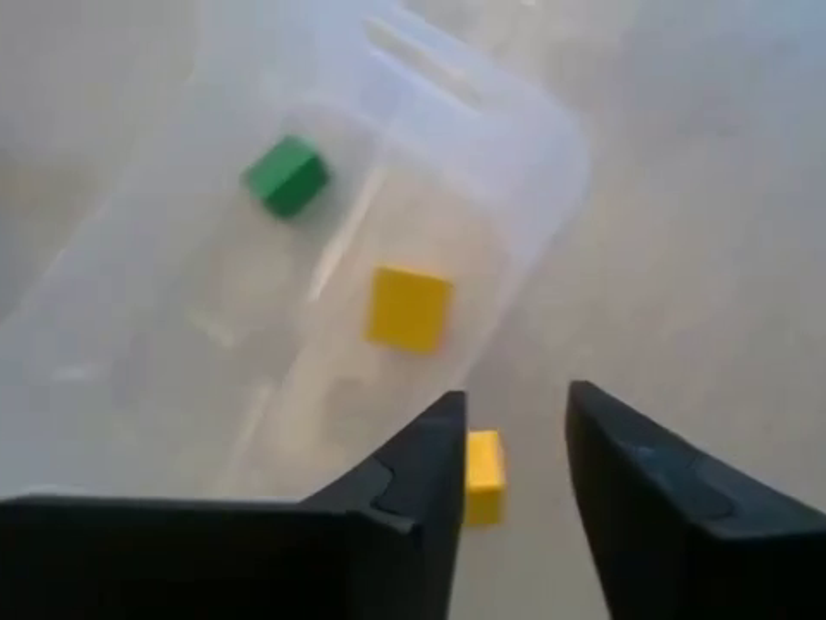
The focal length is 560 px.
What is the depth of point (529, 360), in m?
0.244
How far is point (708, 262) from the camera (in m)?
0.249
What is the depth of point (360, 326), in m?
0.243
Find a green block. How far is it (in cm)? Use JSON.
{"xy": [288, 178], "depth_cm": 22.7}
